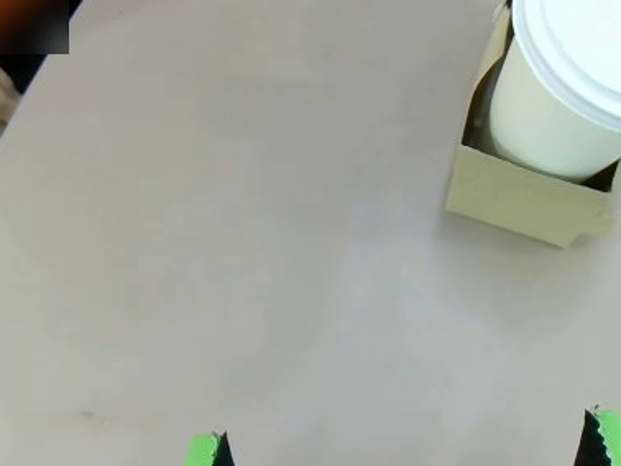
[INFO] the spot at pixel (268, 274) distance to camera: 14.9 inches
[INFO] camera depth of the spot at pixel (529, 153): 10.7 inches
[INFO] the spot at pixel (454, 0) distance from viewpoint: 16.9 inches
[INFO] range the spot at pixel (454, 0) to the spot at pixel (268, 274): 9.9 inches
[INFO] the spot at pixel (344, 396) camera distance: 13.6 inches
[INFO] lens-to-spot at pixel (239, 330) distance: 14.5 inches
